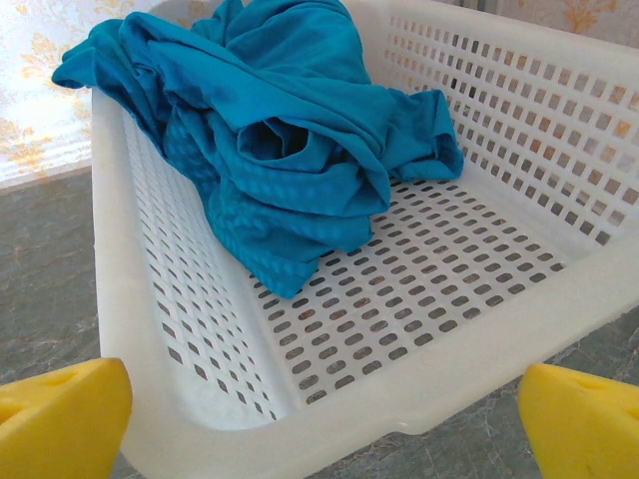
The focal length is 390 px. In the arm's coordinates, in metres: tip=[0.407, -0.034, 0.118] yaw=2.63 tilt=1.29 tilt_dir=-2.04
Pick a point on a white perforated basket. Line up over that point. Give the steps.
White perforated basket: pixel (450, 369)
Spot straight below the gripper: (326, 386)
Error right in the picture ~ 0.031 m
Error up in the picture ~ 0.002 m
Picture right, in the arm's axes = (cos(yaw), sin(yaw)) = (cos(2.63), sin(2.63)) = (-0.872, 0.490)
Picture up, in the arm's axes = (-sin(yaw), cos(yaw)) = (-0.490, -0.872)
Move = error right * picture right + error up * picture up = 0.031 * (-0.872, 0.490) + 0.002 * (-0.490, -0.872) = (-0.028, 0.013) m
Goal = tip + move = (0.407, -0.034) + (-0.028, 0.013) = (0.379, -0.021) m
Length of the move = sqrt((-0.028)**2 + 0.013**2) = 0.031 m
Lined up to begin with (within 0.02 m)? 0.031 >= 0.02, so no
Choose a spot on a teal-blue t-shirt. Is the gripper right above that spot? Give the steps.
Teal-blue t-shirt: pixel (289, 139)
Spot straight below the gripper: (326, 386)
Error right in the picture ~ -0.023 m
Error up in the picture ~ 0.158 m
Picture right, in the arm's axes = (cos(yaw), sin(yaw)) = (cos(2.63), sin(2.63)) = (-0.872, 0.490)
Picture up, in the arm's axes = (-sin(yaw), cos(yaw)) = (-0.490, -0.872)
Move = error right * picture right + error up * picture up = -0.023 * (-0.872, 0.490) + 0.158 * (-0.490, -0.872) = (-0.057, -0.149) m
Goal = tip + move = (0.407, -0.034) + (-0.057, -0.149) = (0.350, -0.183) m
Length of the move = sqrt((-0.057)**2 + (-0.149)**2) = 0.160 m
Lined up (within 0.02 m)? 0.160 >= 0.02, so no
